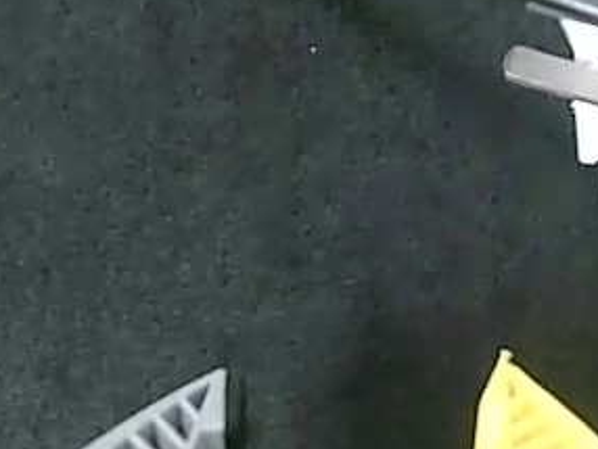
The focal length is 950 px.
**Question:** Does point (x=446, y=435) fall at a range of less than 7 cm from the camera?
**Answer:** nope

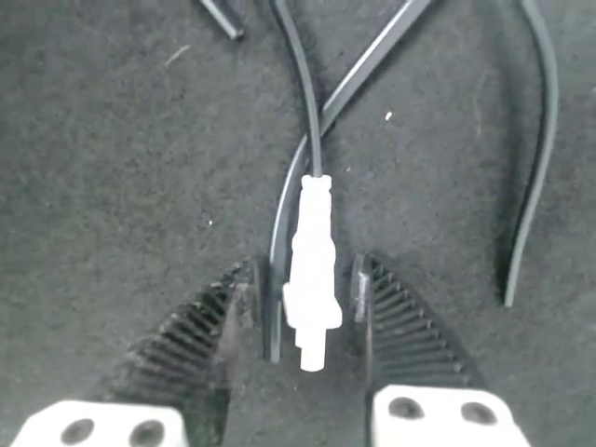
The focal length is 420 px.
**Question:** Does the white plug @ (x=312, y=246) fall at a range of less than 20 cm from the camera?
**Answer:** yep

